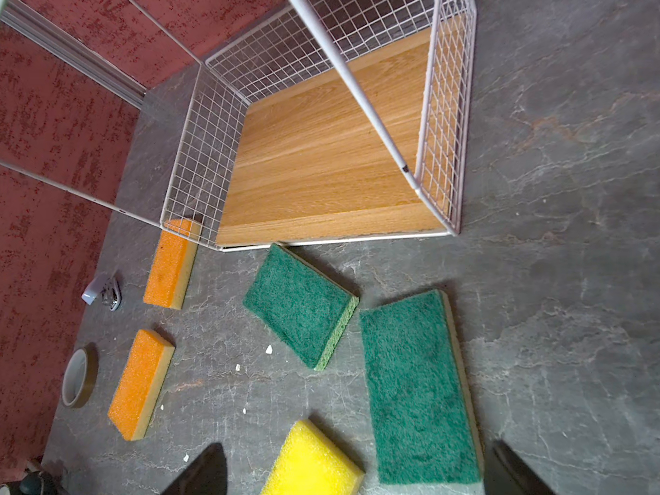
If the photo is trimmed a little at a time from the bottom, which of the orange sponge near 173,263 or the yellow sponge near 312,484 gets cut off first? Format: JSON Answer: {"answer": "the yellow sponge"}
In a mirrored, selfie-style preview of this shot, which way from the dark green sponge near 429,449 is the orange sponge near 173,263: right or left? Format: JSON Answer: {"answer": "right"}
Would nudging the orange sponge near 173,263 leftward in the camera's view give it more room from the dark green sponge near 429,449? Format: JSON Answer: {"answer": "yes"}
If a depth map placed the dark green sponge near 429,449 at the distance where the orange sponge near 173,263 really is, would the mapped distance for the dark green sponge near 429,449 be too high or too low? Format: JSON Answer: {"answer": "too high"}
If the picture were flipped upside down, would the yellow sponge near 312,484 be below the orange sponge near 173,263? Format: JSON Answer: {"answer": "no"}
